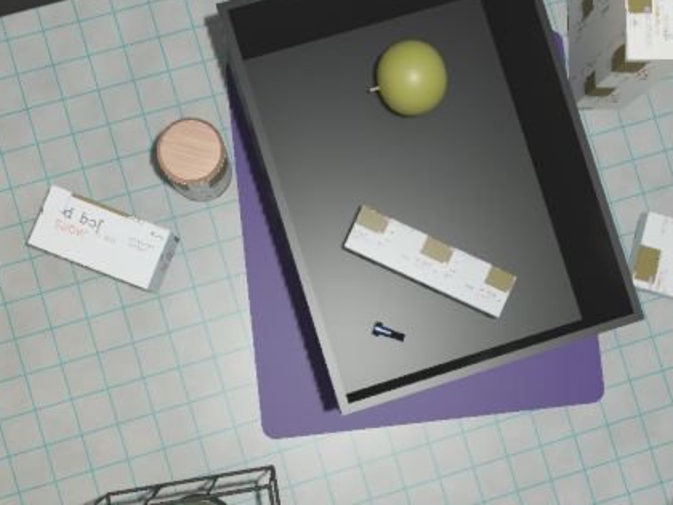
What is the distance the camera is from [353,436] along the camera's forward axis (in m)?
1.057

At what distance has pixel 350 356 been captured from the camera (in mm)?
1062

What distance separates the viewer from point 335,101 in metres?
1.090

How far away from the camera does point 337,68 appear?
1094 millimetres

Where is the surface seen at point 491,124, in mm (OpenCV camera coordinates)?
(174, -143, 1096)

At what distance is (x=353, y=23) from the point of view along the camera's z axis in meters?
1.076

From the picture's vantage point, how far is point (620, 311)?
3.108ft

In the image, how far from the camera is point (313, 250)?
107.2 centimetres

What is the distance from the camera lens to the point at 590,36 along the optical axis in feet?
3.374

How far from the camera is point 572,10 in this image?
1093 millimetres

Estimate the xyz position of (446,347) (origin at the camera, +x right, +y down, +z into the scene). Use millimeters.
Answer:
(121, 104, 1068)
